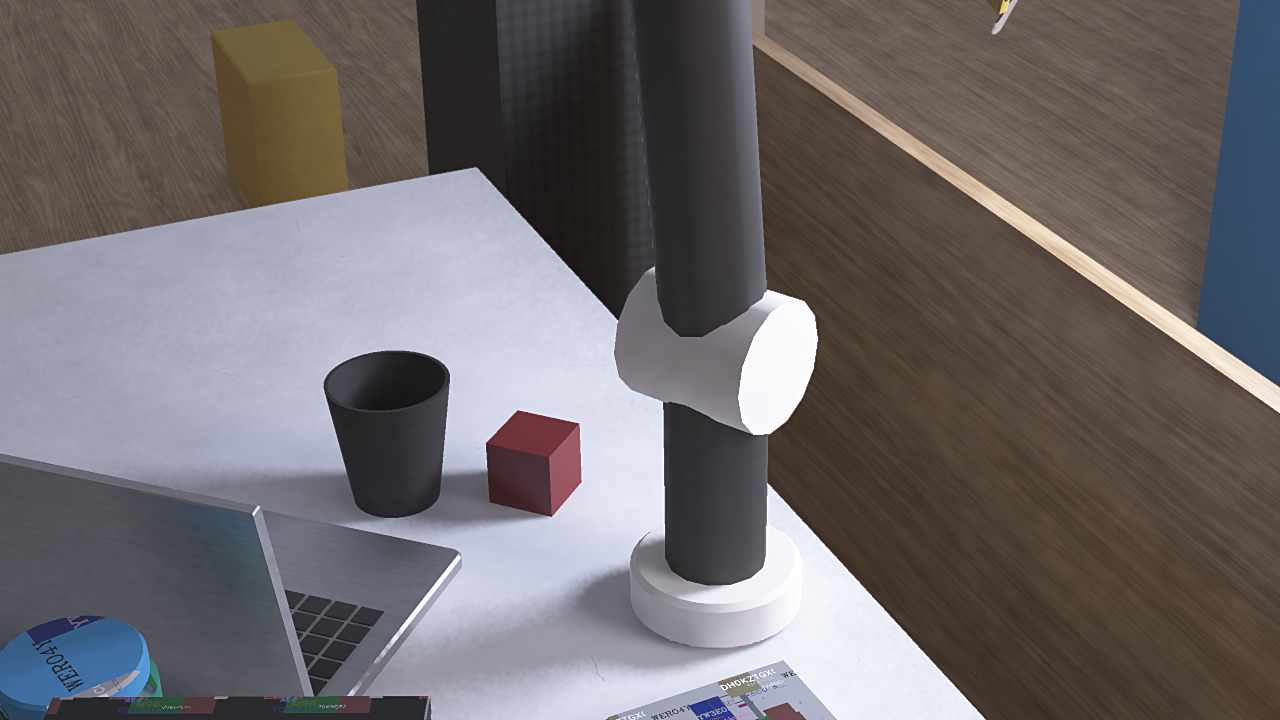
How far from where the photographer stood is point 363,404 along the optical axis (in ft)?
4.649

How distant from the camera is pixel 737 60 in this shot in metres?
1.080

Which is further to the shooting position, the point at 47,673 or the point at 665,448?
the point at 665,448

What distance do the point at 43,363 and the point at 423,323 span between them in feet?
1.004

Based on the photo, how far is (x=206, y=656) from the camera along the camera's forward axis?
3.789 ft

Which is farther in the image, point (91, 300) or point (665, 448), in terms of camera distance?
point (91, 300)

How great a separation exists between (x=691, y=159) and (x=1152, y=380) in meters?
0.396

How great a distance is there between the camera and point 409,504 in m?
1.390

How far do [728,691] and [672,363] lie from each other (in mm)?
201

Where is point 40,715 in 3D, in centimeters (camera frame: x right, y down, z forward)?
(-30.5, 18.1, 101.2)

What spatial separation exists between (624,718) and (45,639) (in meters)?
0.334

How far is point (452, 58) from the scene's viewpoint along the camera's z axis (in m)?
2.136

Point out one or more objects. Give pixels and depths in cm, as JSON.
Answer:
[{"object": "laptop", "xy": [212, 582], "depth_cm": 110.6}, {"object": "block", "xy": [534, 463], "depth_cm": 137.6}]

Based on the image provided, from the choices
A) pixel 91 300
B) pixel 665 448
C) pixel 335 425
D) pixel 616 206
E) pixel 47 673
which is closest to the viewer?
pixel 47 673

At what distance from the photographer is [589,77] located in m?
2.038

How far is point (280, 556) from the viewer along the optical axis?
4.378ft

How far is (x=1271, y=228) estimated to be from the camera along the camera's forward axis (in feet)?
8.784

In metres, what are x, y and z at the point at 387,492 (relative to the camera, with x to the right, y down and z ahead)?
(-0.175, 0.092, 1.380)
